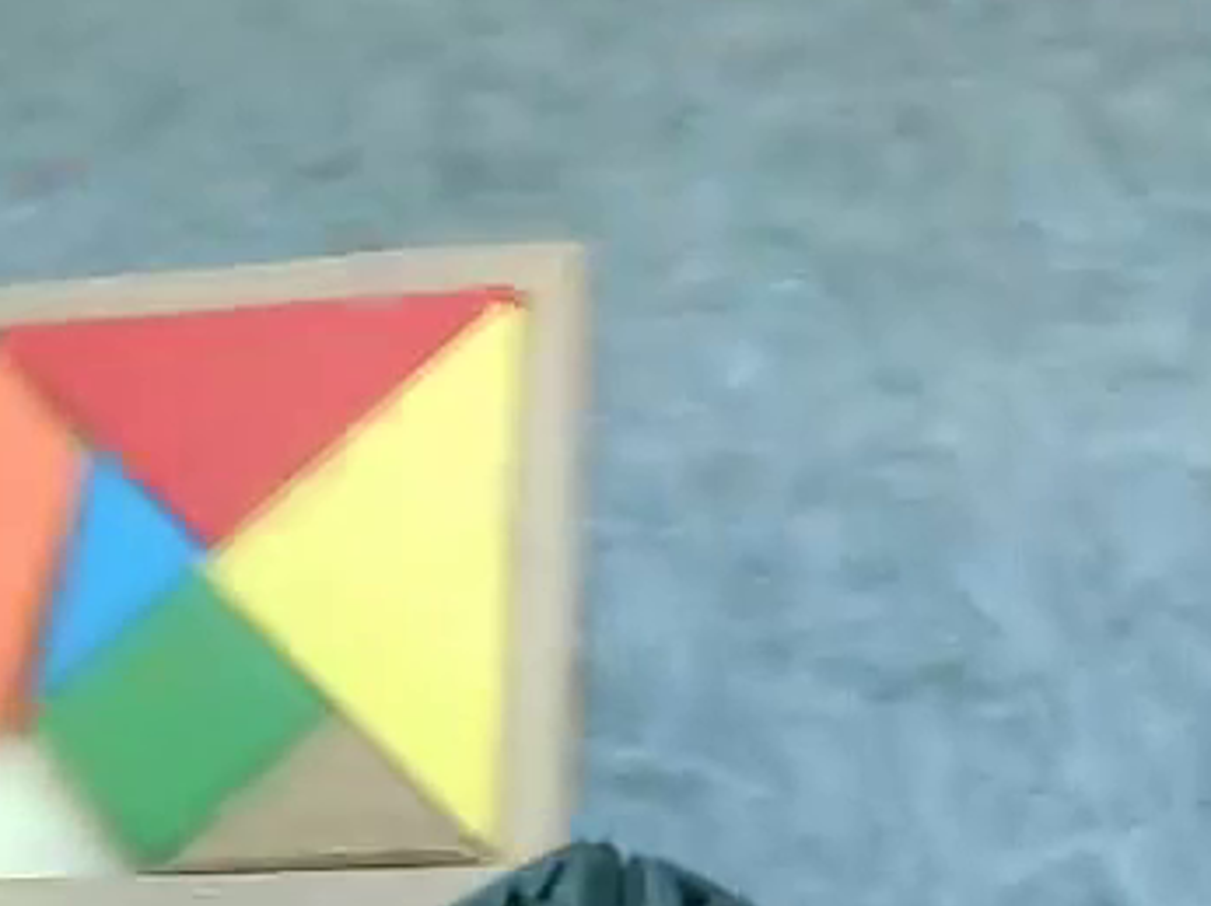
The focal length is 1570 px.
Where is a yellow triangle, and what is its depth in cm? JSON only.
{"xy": [376, 564], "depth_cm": 24.6}
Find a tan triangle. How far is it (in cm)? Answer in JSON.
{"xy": [337, 802], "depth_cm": 23.0}
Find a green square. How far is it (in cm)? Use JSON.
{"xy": [187, 704], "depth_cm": 23.9}
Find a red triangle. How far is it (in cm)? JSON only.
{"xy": [211, 400], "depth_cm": 26.5}
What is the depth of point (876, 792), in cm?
23.0
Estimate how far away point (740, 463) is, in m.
0.26
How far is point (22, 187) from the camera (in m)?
0.31
